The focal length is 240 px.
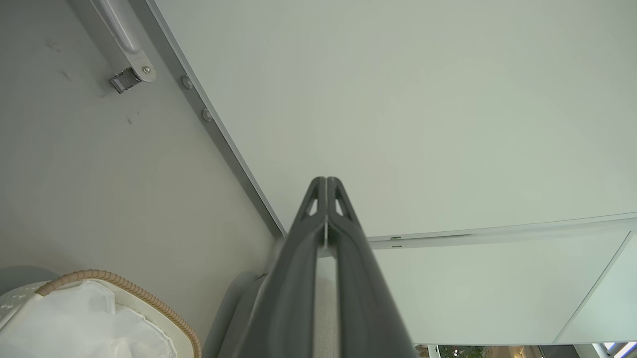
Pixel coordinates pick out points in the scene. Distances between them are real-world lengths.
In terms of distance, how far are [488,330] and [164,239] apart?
1514 mm

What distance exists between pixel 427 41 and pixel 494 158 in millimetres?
355

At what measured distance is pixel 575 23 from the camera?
41.1 centimetres

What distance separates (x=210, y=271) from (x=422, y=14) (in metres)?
0.790

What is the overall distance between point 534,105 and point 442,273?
0.701 metres

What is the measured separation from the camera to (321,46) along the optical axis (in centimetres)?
52.1

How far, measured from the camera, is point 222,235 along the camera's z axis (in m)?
0.726

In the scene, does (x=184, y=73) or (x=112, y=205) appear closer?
(x=112, y=205)

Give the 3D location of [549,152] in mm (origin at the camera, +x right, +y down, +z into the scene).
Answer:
(566, -41, 574)

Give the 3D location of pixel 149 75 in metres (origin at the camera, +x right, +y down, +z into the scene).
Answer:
(-0.348, -0.193, 0.487)

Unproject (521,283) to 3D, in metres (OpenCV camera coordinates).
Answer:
(0.784, 0.442, 0.903)

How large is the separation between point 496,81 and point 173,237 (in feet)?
2.639

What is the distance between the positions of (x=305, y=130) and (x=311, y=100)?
0.087 metres

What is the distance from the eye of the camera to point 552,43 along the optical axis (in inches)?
17.23

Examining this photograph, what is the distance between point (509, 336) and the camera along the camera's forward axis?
46.66 inches

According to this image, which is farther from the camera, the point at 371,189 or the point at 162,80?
the point at 371,189

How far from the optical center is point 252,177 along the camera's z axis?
31.14 inches

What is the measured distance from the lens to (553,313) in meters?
0.999

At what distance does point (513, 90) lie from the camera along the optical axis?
505mm

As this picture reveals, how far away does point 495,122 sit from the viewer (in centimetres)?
55.4

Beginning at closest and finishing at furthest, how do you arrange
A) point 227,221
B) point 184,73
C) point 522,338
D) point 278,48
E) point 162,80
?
point 278,48, point 162,80, point 184,73, point 227,221, point 522,338

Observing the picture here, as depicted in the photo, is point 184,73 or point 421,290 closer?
point 184,73

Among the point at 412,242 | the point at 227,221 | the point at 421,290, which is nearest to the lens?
the point at 227,221
